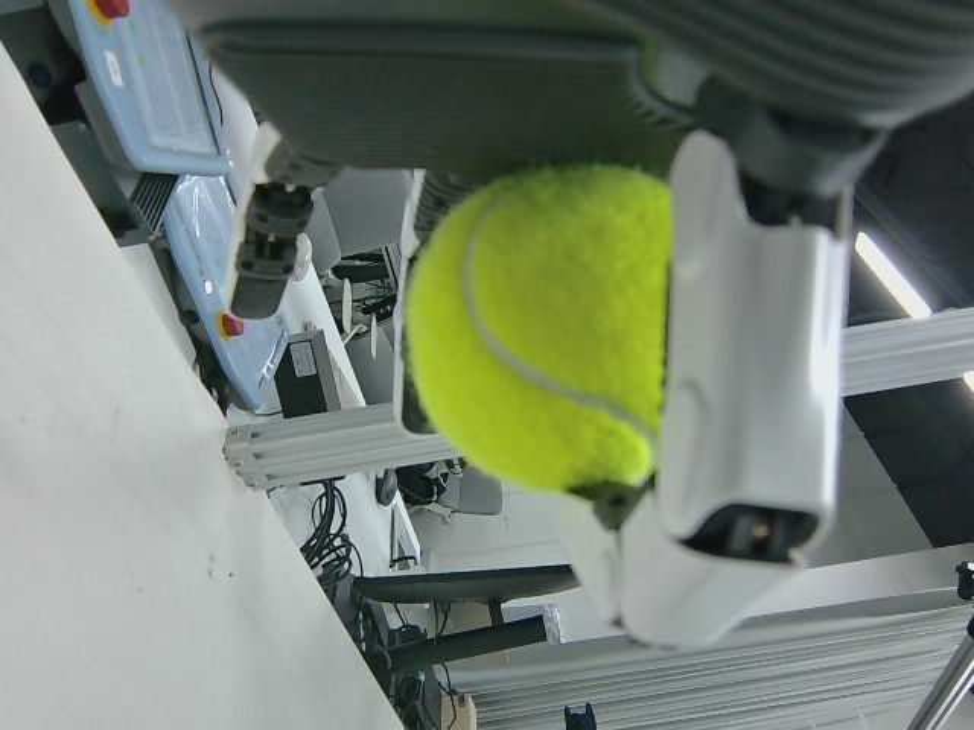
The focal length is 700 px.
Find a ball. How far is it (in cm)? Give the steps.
Location: (536, 292)
Edge pixels: (527, 487), (542, 168)
Apparent size = √((542 − 527)² + (487 − 168)²) = 319 px
Real size ≈ 4.8 cm
Distance = focal length × real size ÷ apparent size = 700 × 4.8 ÷ 319 = 10.5 cm
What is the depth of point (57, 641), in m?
0.41
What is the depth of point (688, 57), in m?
0.06
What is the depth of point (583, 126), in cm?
9.1
